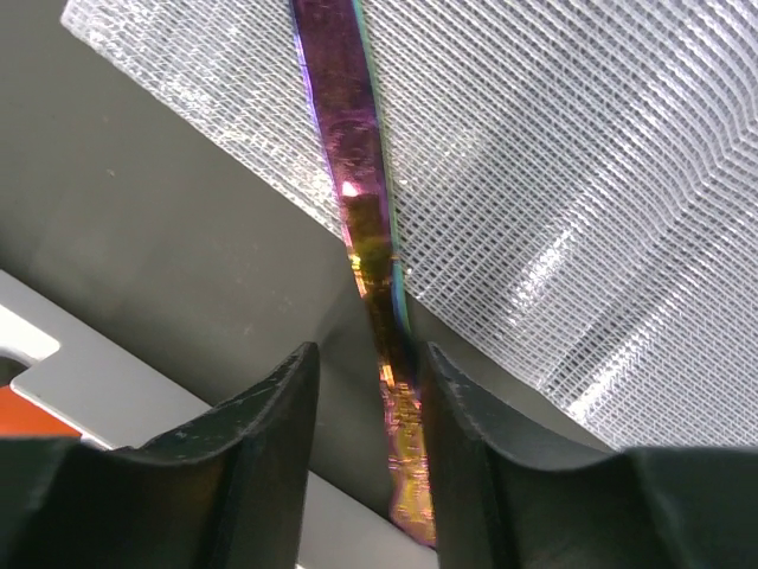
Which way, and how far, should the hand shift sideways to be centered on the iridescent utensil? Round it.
1 centimeter left.
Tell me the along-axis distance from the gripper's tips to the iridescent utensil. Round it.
5 centimeters.
